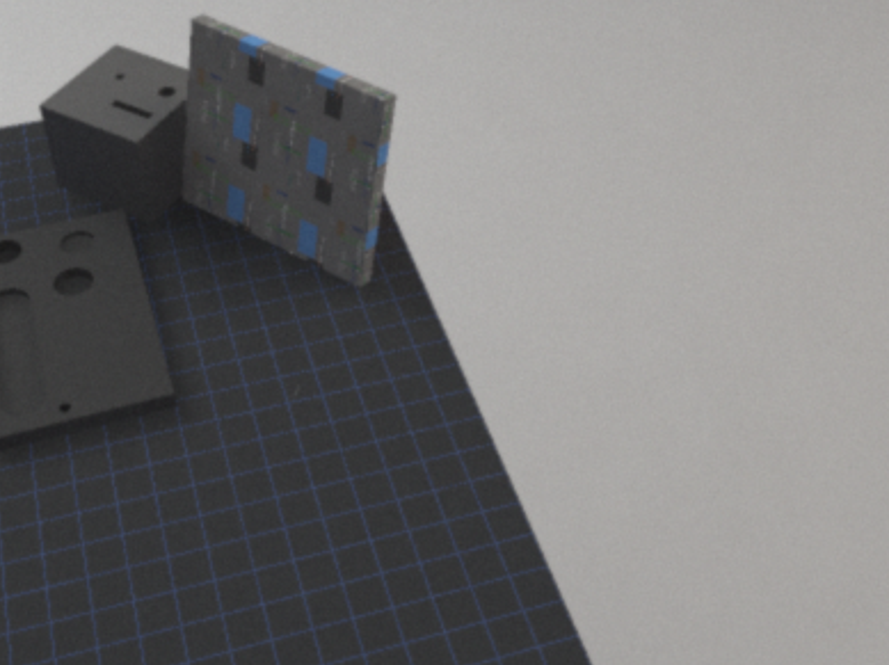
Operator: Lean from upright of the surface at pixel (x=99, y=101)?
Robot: 90 deg.
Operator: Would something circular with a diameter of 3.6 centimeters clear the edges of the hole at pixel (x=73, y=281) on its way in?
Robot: No.
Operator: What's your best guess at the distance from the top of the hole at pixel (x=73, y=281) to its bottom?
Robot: 0.7 centimeters.
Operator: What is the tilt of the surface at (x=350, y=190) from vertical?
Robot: 14 deg.
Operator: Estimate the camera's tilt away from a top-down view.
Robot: 43 deg.
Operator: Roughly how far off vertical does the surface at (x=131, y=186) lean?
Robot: 0 deg.
